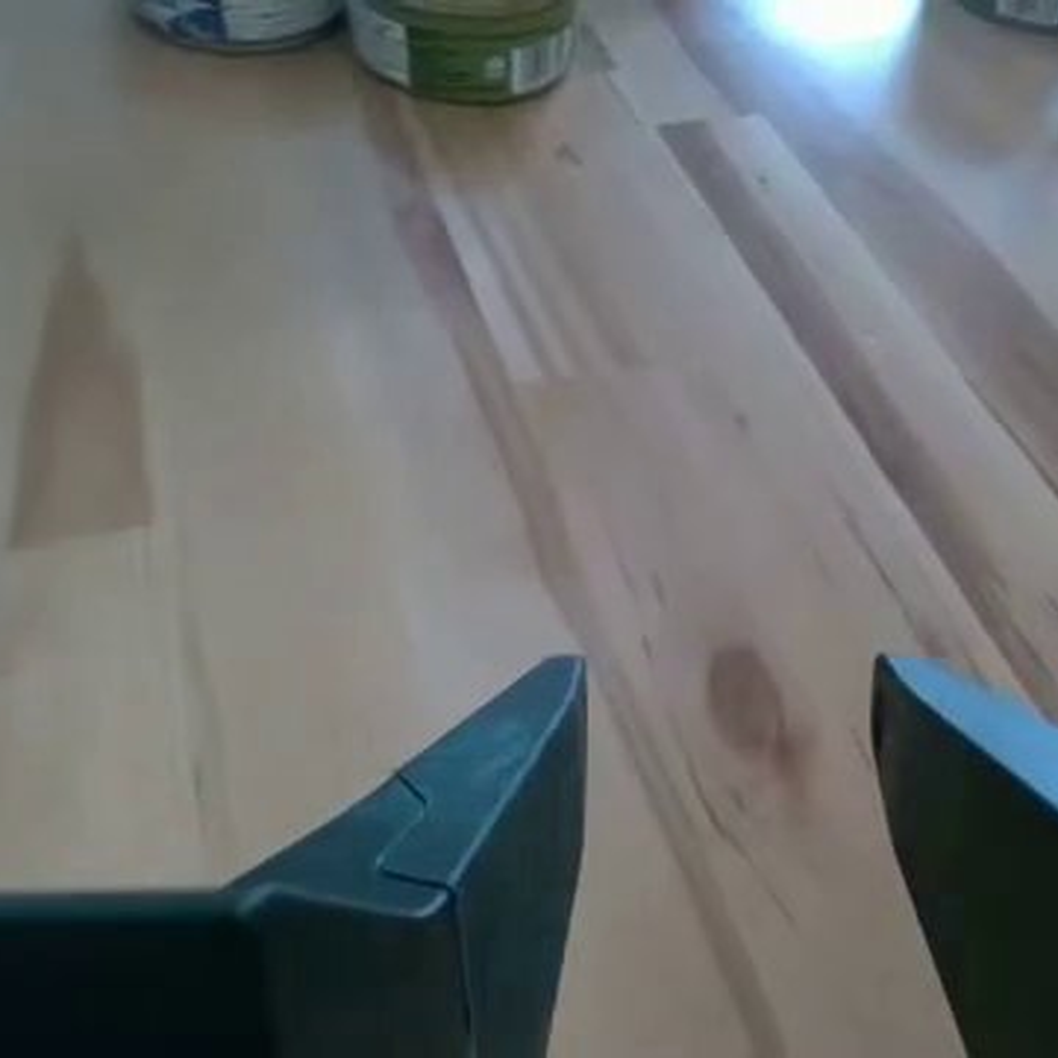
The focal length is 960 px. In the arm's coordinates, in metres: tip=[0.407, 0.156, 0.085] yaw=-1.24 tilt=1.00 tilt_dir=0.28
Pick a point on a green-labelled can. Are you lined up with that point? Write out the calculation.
Green-labelled can: pixel (454, 57)
Spot straight below the gripper: (670, 918)
Offset right in the image ≈ -0.075 m
Offset up in the image ≈ 0.274 m
Image right, in the arm's axes = (cos(yaw), sin(yaw)) = (cos(-1.24), sin(-1.24)) = (0.325, -0.946)
Image up, in the arm's axes = (-sin(yaw), cos(yaw)) = (0.946, 0.325)
Move = offset right × image right + offset up × image up = -0.075 × (0.325, -0.946) + 0.274 × (0.946, 0.325) = (0.235, 0.160) m
New position = tip + move = (0.407, 0.156) + (0.235, 0.160) = (0.642, 0.316) m
Length of the move = √(0.235² + 0.160²) = 0.284 m
Lined up (within 0.02 m)? 0.284 ≥ 0.02, so no
